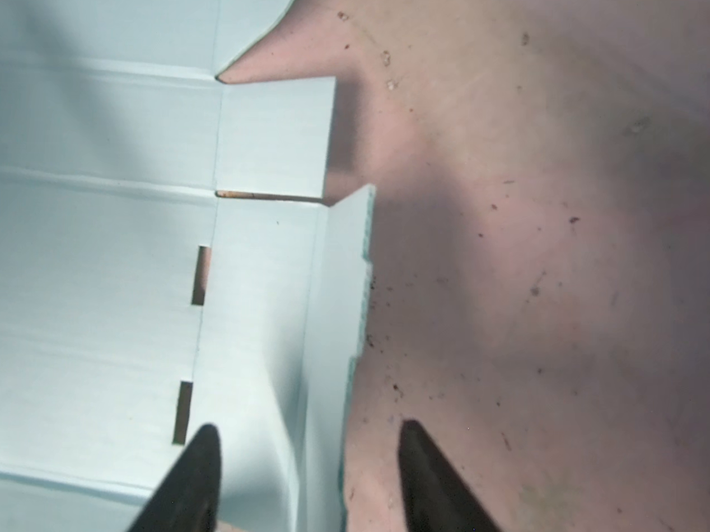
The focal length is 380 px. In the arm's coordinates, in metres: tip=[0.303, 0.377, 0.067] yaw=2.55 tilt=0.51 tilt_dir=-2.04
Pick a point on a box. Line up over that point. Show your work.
Box: at (12, 271)
Where the gripper would land: (303, 414)
Offset right in the picture ≈ -0.111 m
Offset up in the picture ≈ 0.038 m
Picture right, in the arm's axes = (cos(yaw), sin(yaw)) = (cos(2.55), sin(2.55)) = (-0.830, 0.558)
Picture up, in the arm's axes = (-sin(yaw), cos(yaw)) = (-0.558, -0.830)
Move = offset right × picture right + offset up × picture up = -0.111 × (-0.830, 0.558) + 0.038 × (-0.558, -0.830) = (0.071, -0.093) m
Goal = tip + move = (0.303, 0.377) + (0.071, -0.093) = (0.374, 0.284) m
Distance to move = √(0.071² + (-0.093)²) = 0.117 m
Lined up before the move (within 0.02 m)? 0.117 ≥ 0.02, so no
